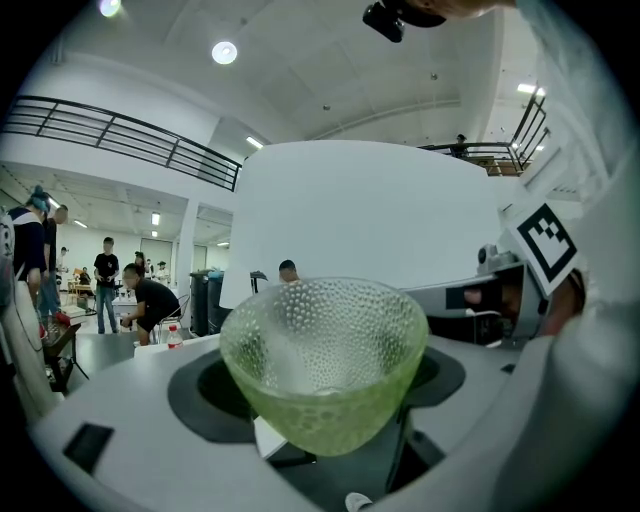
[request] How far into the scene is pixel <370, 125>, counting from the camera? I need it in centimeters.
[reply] 421.9 centimeters
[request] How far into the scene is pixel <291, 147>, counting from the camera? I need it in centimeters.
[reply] 217.7 centimeters
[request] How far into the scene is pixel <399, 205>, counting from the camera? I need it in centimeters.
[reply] 129.2 centimeters
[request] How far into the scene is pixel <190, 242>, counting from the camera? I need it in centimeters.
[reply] 223.8 centimeters
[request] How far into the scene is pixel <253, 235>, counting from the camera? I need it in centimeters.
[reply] 237.4 centimeters
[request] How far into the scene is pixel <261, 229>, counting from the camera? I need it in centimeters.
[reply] 227.5 centimeters
